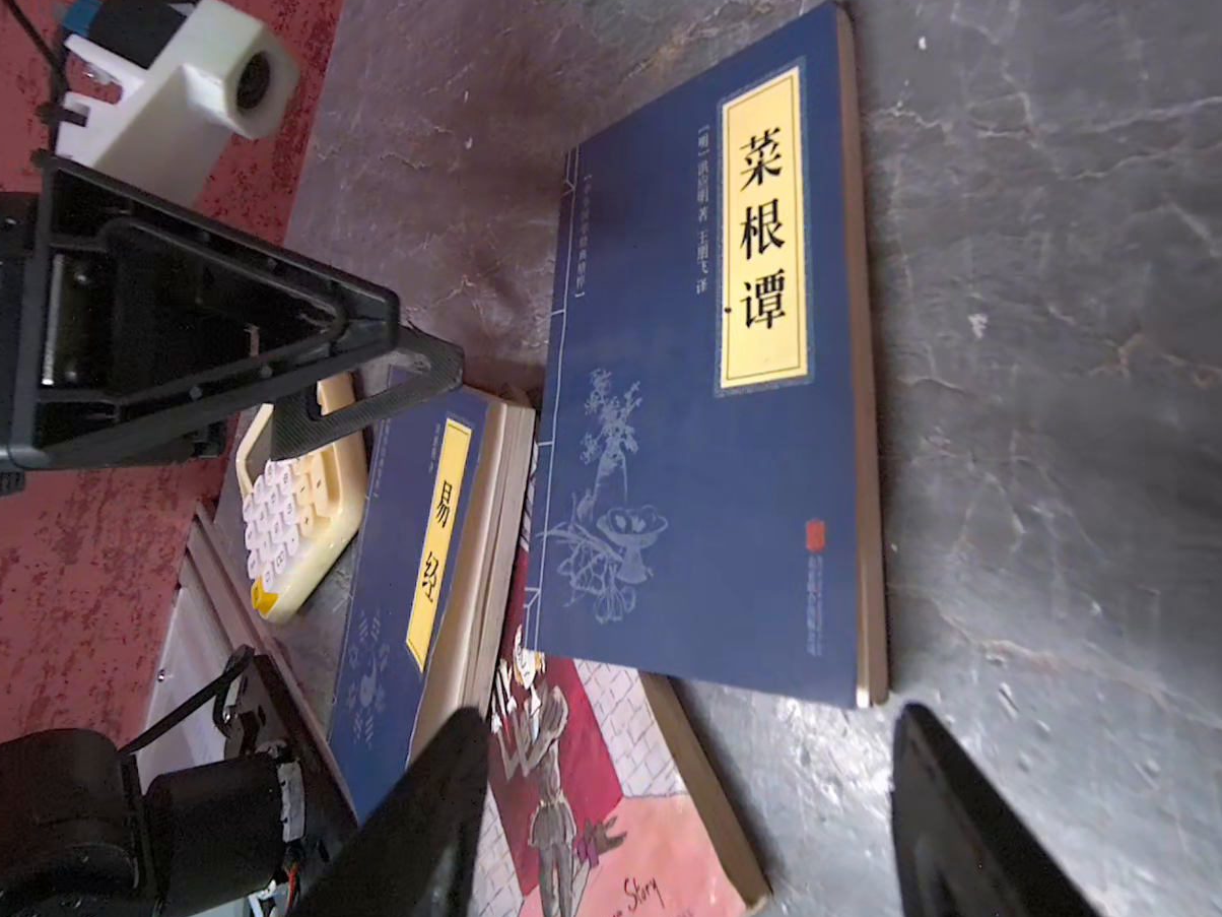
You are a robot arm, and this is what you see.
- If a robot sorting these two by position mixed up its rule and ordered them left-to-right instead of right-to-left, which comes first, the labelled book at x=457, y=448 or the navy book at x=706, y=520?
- the labelled book
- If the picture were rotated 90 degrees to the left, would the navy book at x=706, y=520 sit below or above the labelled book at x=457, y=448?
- above
